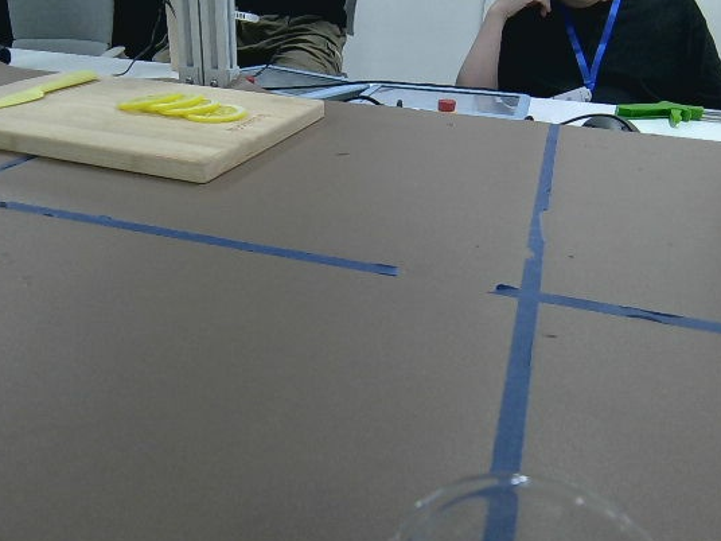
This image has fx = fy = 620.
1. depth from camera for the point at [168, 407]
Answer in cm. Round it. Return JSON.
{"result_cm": 24}
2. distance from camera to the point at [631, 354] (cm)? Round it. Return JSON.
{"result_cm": 28}
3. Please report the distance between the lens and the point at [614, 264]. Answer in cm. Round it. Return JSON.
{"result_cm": 37}
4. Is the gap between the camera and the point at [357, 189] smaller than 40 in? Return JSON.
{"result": true}
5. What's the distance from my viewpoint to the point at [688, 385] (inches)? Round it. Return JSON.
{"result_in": 10}
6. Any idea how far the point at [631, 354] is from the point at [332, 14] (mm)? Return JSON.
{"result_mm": 1694}
